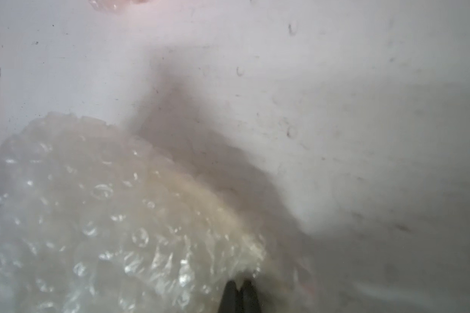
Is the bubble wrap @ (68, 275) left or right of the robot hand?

Left

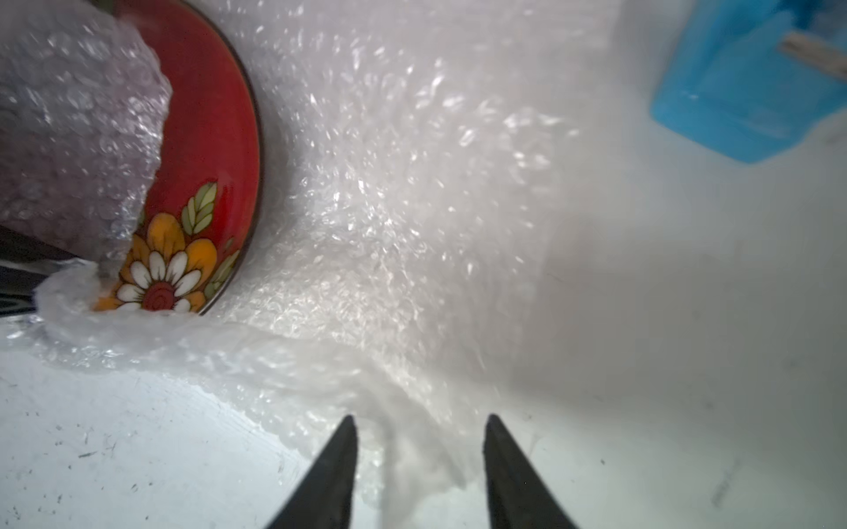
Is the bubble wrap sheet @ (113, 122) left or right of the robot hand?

Left

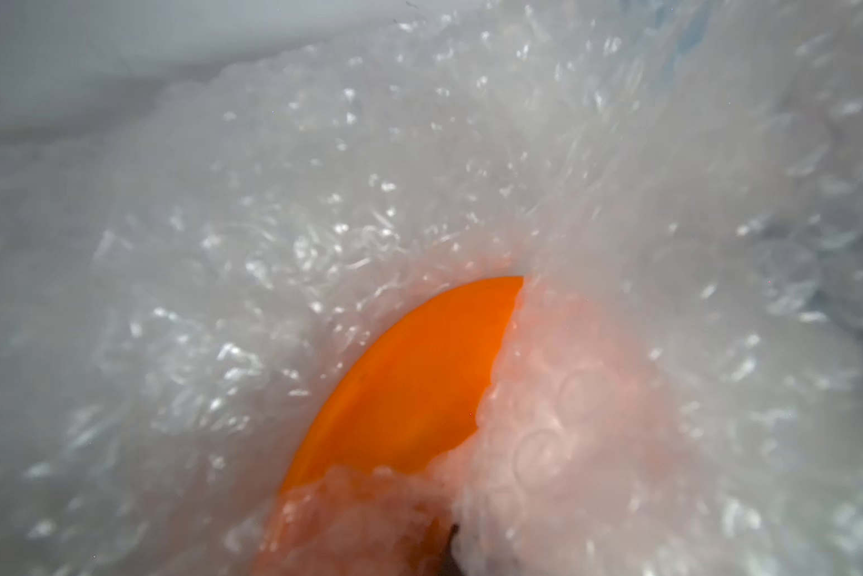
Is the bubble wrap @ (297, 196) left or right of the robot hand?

Left

